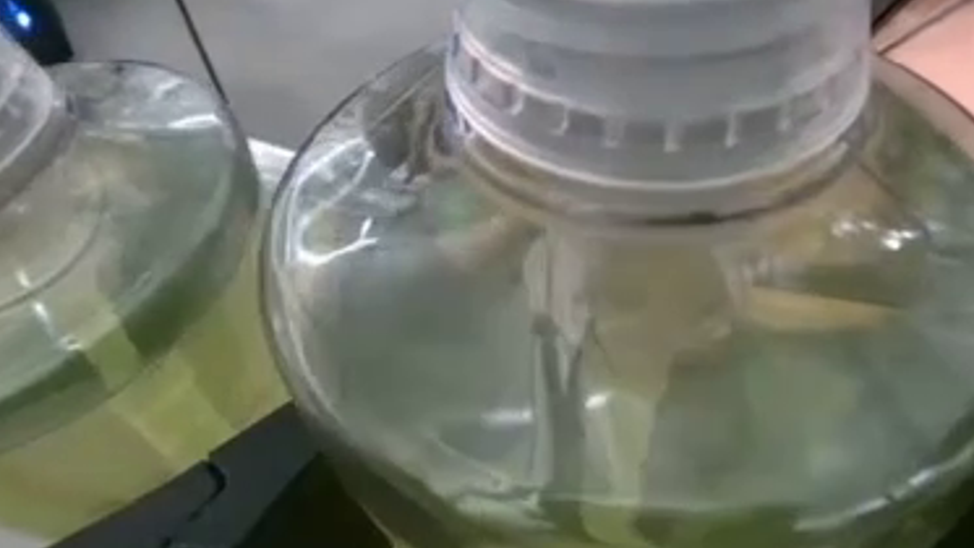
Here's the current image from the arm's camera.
Am I, at my fingertips, closer than 0.04 m to the white pump collar at (669, 43)?
Options: No | Yes
No
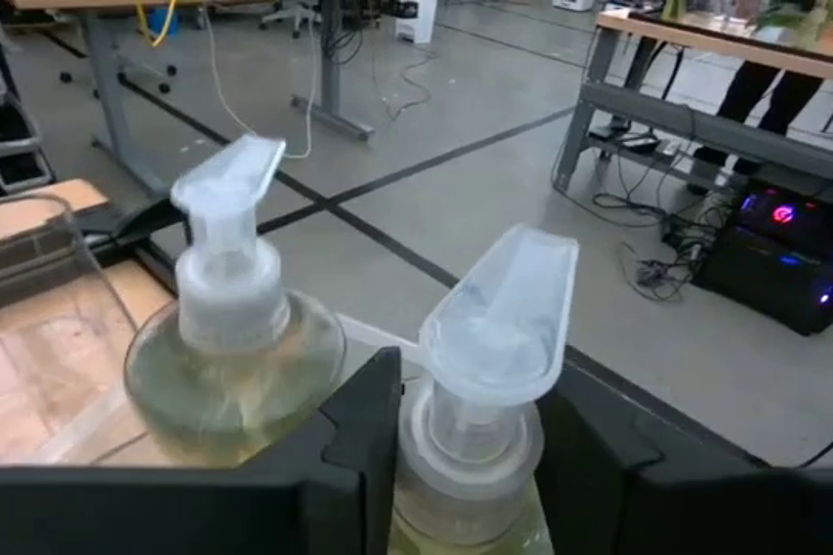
Am I, at my fingertips, closer than 0.02 m to the yellow-green soap bottle at (474, 461)?
Options: No | Yes
No
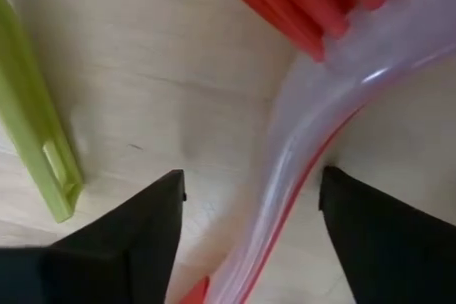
Am I, at my fingertips, closer than 0.05 m to the red long-handled brush at (327, 134)?
Options: No | Yes
Yes
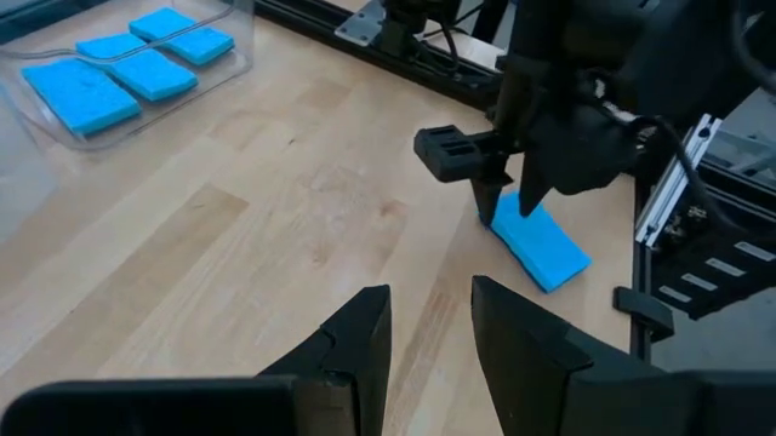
Am I, at my fingertips, closer than 0.7 m to the sponge?
Options: No | Yes
Yes
